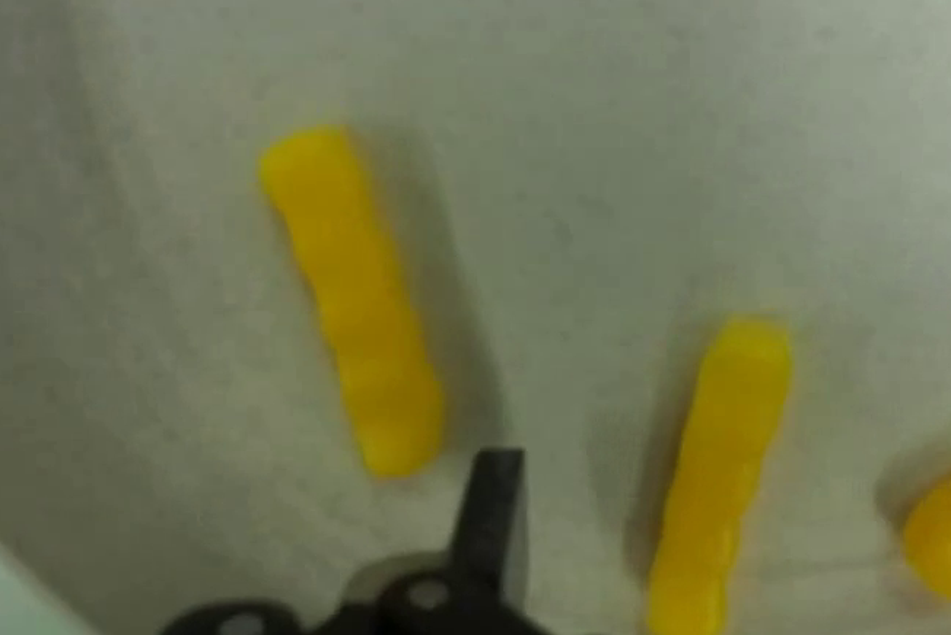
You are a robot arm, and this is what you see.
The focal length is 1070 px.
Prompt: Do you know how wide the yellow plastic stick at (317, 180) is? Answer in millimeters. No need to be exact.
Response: about 14 mm

